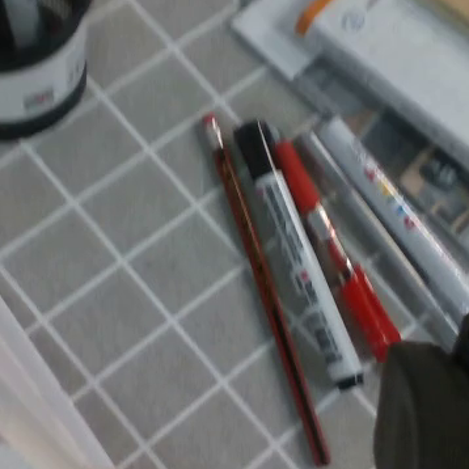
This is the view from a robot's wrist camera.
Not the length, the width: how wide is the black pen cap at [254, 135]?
0.019 meters
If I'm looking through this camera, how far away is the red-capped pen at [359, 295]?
0.386 meters
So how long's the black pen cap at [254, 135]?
0.028 meters
